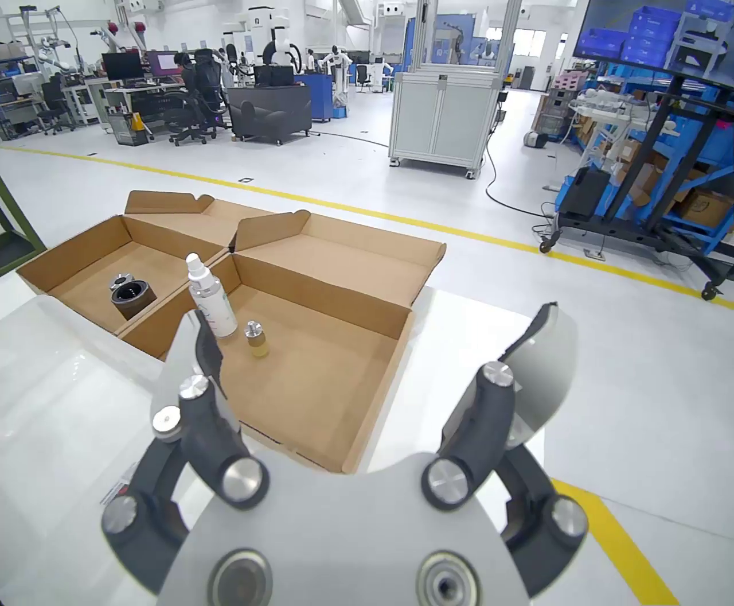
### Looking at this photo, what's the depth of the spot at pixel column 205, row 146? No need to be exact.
approx. 317 cm

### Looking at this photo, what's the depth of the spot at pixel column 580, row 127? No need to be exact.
approx. 291 cm

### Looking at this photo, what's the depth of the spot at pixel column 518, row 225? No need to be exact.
approx. 181 cm

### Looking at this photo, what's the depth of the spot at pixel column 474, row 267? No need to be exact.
approx. 148 cm

